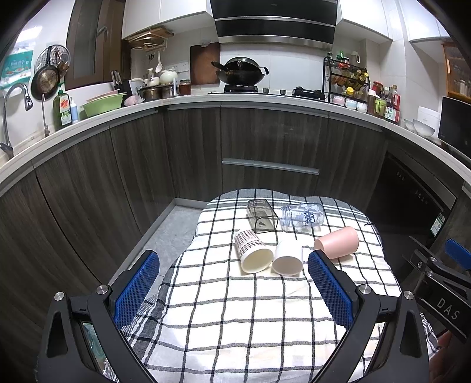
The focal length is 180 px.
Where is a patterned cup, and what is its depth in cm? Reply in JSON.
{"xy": [253, 250], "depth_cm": 35.0}
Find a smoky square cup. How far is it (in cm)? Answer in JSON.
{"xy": [261, 216], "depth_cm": 54.1}
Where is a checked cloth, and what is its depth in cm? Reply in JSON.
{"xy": [265, 309], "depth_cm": 30.2}
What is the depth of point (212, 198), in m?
1.26
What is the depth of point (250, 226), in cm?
51.0
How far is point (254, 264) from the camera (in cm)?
36.9
